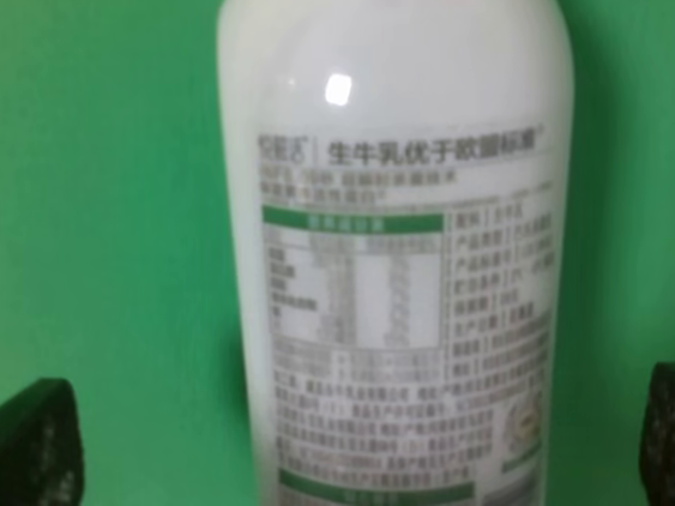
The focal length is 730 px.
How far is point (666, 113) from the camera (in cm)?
15.5
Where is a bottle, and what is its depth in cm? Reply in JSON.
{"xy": [397, 232], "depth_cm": 10.1}
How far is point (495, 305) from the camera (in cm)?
10.8
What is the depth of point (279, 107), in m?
0.10
